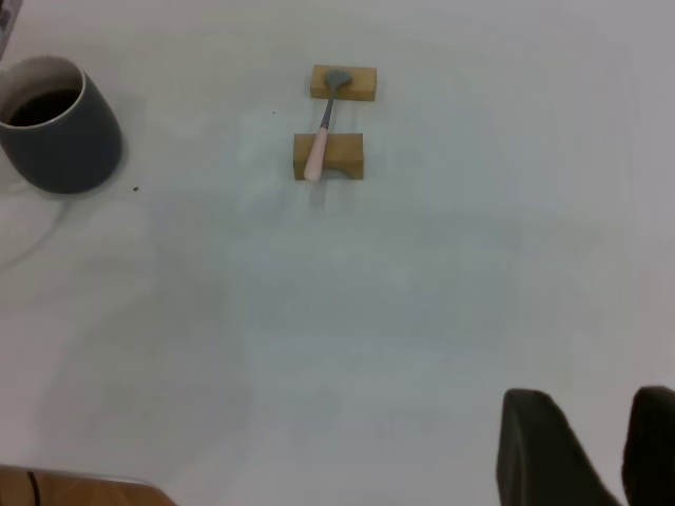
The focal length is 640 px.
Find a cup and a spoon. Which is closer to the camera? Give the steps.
Cup: pixel (59, 129), depth ≈ 50.5 cm
Spoon: pixel (335, 78), depth ≈ 60.9 cm
Comparison: 50.5 < 60.9
Answer: cup
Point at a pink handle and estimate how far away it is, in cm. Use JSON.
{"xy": [314, 162], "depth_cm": 53.1}
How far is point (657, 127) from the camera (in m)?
0.600
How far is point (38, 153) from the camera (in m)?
0.518
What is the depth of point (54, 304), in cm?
51.5
